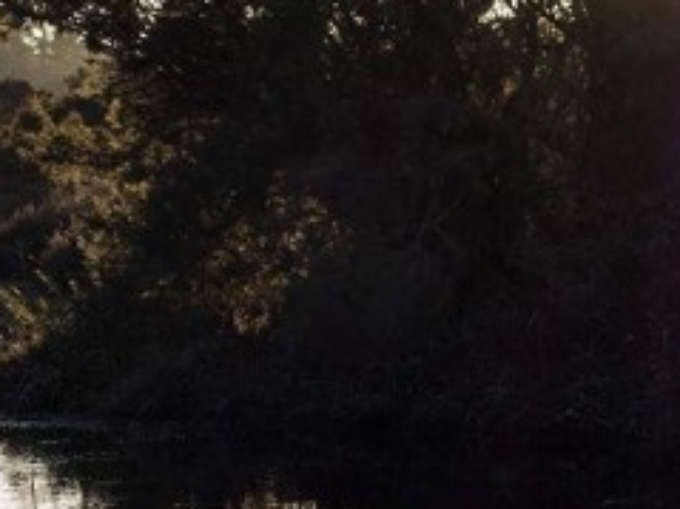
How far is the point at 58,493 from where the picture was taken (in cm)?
1869

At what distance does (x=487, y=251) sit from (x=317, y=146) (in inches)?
90.4

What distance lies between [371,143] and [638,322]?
3.72 metres

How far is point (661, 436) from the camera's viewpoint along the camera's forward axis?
18811 millimetres

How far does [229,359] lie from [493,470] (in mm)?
6227

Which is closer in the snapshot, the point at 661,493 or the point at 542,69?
the point at 661,493

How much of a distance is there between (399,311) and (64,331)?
6516 mm

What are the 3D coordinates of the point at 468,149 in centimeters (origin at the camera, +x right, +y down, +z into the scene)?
(136, -112, 2240)

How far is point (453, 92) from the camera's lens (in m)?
23.4

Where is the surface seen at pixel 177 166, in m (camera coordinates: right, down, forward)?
(-1.87, -1.01, 24.13)

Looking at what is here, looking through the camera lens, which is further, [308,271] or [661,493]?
[308,271]

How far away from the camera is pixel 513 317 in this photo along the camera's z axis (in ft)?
73.2

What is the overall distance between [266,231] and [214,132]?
4.23ft

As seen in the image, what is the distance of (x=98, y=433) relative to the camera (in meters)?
24.2

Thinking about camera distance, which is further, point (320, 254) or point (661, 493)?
point (320, 254)

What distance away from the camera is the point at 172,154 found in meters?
25.9

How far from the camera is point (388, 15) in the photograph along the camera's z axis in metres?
23.2

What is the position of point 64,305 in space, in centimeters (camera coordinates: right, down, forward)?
(-374, 69, 2836)

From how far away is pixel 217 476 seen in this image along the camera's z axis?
66.1 feet

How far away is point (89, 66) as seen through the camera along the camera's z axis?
26.4m

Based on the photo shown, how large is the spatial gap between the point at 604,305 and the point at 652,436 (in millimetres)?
2893
